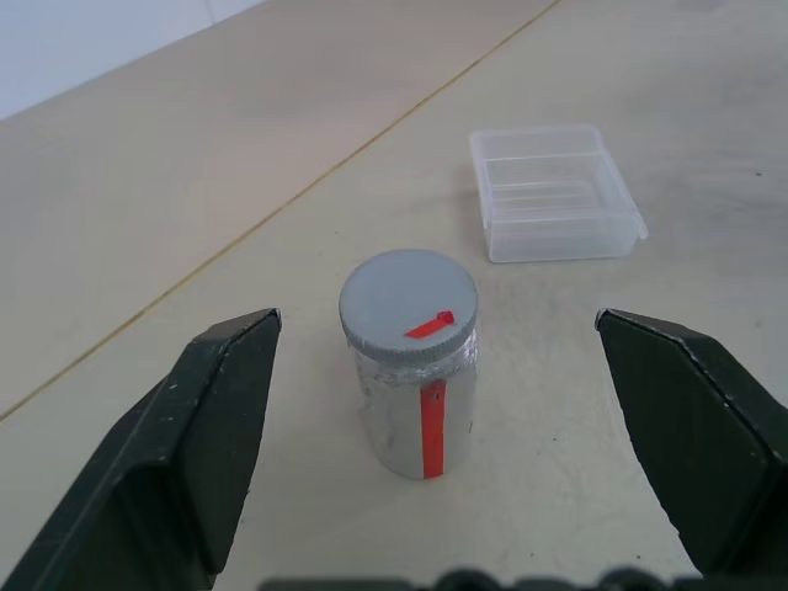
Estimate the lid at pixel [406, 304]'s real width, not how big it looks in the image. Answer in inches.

approx. 1.8 in

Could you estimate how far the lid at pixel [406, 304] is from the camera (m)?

approx. 0.162 m

